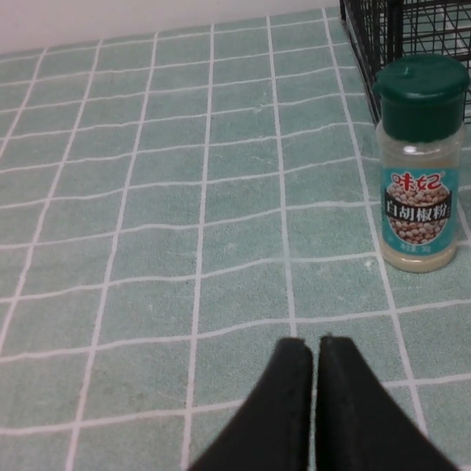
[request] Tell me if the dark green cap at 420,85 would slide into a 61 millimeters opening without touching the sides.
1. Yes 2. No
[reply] 1. Yes
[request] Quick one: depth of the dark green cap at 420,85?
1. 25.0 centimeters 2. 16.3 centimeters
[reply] 1. 25.0 centimeters
